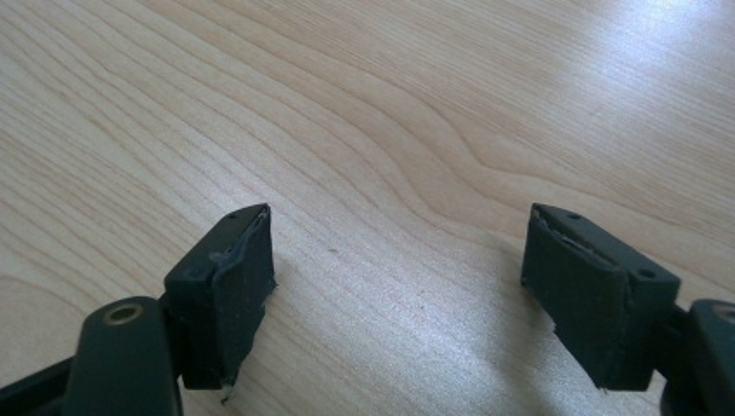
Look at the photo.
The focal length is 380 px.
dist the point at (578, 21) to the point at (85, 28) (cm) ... 21.1
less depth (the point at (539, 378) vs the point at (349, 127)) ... point at (539, 378)
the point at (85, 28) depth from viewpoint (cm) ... 16.0
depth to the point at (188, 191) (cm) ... 12.1
